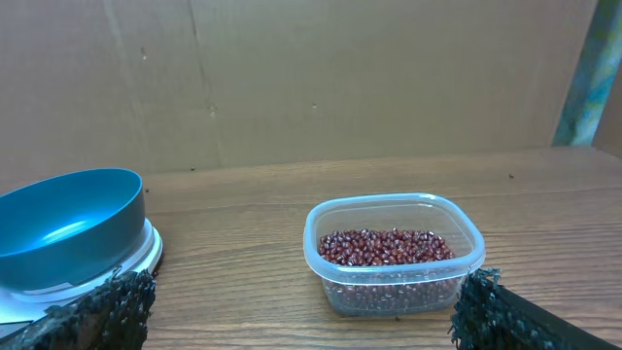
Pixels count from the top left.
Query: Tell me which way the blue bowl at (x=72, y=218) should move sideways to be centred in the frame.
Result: Right.
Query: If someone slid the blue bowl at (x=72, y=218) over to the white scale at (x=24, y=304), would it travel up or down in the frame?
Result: Down.
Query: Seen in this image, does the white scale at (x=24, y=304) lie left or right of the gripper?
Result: Left.
